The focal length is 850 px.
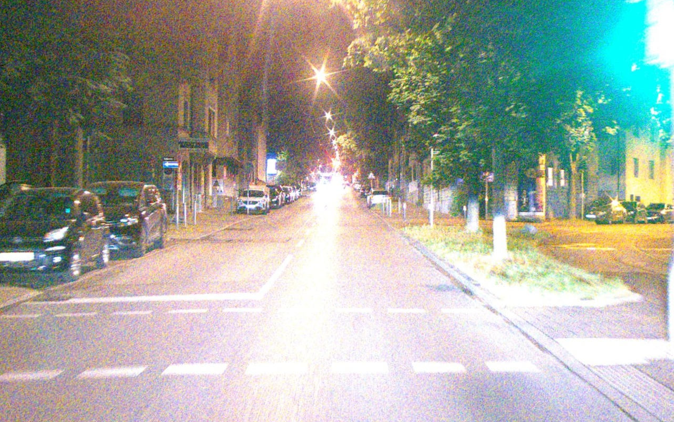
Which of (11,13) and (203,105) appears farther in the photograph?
(203,105)

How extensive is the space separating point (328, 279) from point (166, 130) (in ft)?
106

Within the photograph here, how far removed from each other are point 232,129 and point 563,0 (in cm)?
5225

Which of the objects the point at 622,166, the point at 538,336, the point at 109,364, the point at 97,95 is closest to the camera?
the point at 109,364

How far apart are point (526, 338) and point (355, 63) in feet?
33.6

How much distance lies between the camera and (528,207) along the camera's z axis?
43.8 metres

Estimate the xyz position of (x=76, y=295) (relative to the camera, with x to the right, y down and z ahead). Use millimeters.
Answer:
(-3874, 1194, 12884)

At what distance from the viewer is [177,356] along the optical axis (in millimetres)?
7946

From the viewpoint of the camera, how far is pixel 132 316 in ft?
34.6

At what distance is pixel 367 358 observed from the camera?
7.72 meters

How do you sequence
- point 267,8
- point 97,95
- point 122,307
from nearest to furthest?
point 122,307
point 97,95
point 267,8

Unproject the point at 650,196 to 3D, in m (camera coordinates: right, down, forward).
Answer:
(26.09, -1.18, 69.94)

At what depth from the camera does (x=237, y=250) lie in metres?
21.9

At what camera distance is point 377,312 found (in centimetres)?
1056

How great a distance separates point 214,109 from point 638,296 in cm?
4298

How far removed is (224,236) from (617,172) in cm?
4564

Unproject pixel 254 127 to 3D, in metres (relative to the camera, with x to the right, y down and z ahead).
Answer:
(-7.54, -7.30, 78.08)

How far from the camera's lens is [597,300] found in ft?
35.4

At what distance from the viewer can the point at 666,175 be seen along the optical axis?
74.8 meters

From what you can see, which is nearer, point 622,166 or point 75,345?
point 75,345

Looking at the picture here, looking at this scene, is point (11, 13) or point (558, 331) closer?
point (558, 331)

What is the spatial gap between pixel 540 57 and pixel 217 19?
26.8m

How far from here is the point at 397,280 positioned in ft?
47.8
